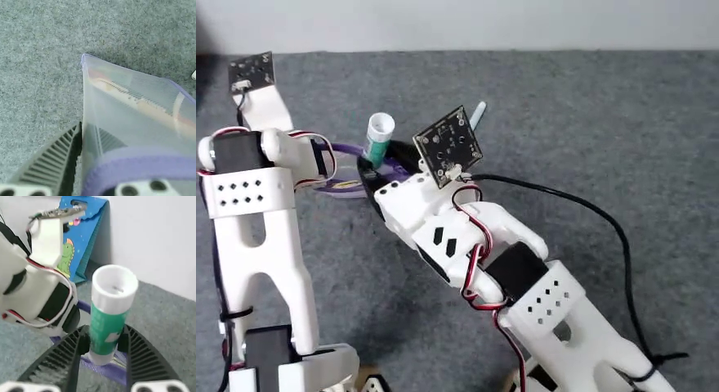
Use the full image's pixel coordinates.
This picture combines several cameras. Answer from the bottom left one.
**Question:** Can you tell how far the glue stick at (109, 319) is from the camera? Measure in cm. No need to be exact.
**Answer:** 10 centimeters

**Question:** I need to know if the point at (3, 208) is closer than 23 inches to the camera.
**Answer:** No

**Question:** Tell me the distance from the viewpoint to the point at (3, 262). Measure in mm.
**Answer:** 126 millimeters

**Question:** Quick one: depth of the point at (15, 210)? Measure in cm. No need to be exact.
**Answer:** 92 centimeters

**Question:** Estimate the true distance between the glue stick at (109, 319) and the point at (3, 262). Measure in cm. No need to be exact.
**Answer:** 8 centimeters

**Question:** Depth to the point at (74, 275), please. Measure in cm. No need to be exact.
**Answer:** 56 centimeters

